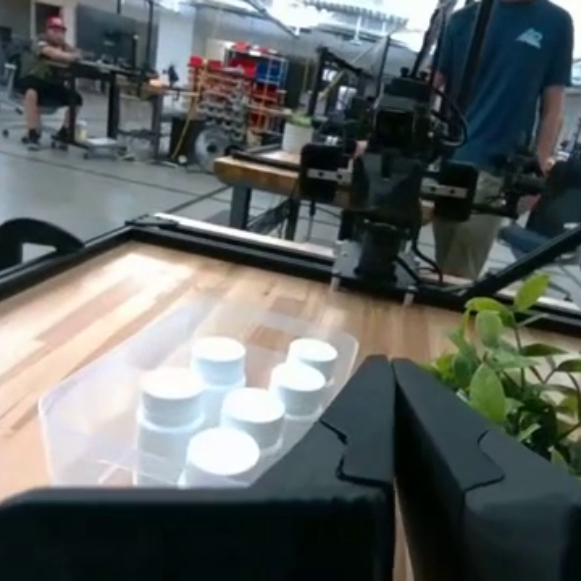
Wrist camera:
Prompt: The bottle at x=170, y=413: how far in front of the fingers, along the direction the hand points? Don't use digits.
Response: sixteen centimetres

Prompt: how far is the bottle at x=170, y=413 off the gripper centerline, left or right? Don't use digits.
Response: eleven centimetres to the left

